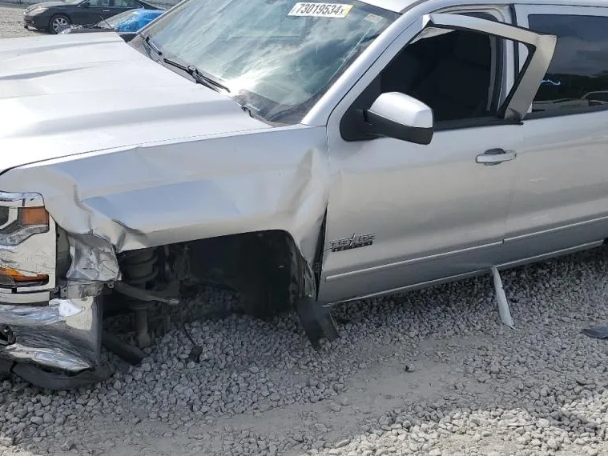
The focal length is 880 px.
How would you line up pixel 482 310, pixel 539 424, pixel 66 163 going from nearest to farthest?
1. pixel 66 163
2. pixel 539 424
3. pixel 482 310

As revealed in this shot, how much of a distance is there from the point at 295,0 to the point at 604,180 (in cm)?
210

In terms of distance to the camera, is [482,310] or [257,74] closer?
[257,74]

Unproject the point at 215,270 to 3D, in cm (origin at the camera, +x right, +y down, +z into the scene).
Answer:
(-42, 20, 422)

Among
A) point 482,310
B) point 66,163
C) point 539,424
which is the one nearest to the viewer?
point 66,163

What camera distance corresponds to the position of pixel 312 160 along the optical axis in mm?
3853

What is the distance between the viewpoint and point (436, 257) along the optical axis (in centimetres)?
455

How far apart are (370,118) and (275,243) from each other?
71 centimetres

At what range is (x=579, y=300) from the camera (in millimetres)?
5607

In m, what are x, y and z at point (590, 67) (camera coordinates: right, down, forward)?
(1.67, -0.94, 5.10)

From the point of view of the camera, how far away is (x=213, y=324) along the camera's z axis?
4.53 m

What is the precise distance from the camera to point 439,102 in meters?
4.57

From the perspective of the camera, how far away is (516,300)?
5.44 meters

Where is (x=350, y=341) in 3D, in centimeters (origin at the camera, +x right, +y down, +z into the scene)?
(24, 59, 464)

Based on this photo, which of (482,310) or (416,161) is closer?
(416,161)

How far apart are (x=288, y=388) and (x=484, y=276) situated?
205 cm

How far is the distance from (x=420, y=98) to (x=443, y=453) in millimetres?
1854

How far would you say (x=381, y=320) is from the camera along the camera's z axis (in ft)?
16.1

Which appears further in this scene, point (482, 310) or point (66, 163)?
point (482, 310)

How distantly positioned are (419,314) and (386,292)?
60 centimetres

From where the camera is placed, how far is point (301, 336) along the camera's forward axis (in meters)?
4.60

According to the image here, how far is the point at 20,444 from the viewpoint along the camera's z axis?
345 cm

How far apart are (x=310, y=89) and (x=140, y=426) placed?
5.52 ft
